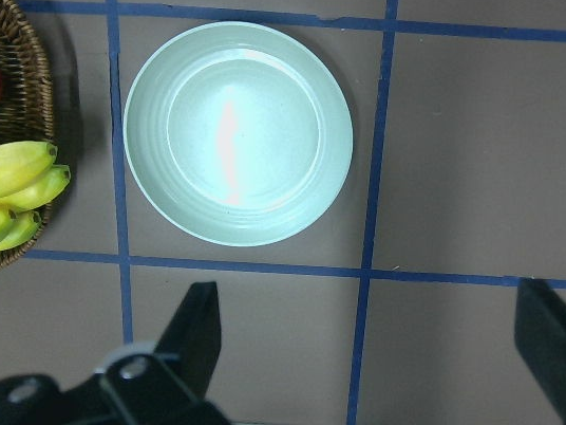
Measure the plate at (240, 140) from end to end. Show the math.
Actual size ≈ 19.7 cm
Opposite edges: (124, 134), (352, 134)
Size in the image = 352 - 124 = 228 px
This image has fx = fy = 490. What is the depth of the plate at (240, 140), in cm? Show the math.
Depth = focal length * actual size / size in the image = 490 * 19.7 / 228 = 42.3 cm
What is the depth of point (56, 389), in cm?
9.6
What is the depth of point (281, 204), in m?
0.457
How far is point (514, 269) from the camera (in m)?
0.487
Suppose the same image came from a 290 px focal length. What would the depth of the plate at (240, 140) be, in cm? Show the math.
Depth = focal length * actual size / size in the image = 290 * 19.7 / 228 = 25.1 cm
